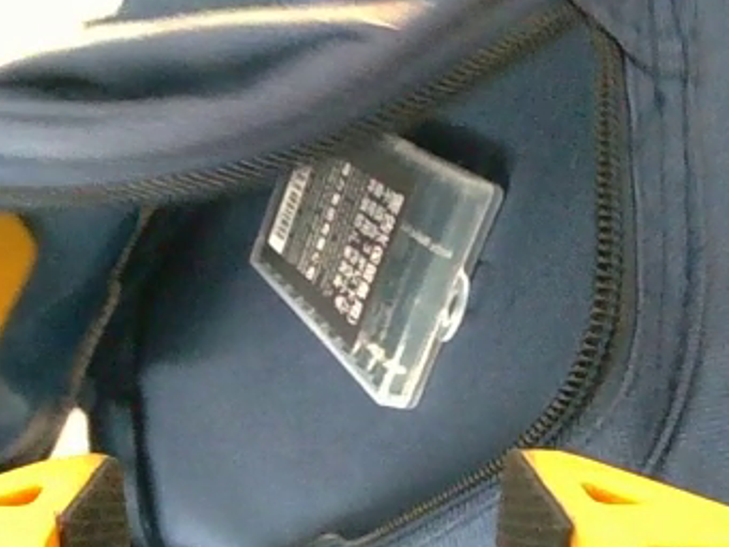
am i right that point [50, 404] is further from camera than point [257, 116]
yep

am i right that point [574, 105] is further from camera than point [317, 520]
nope

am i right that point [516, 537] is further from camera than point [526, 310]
nope

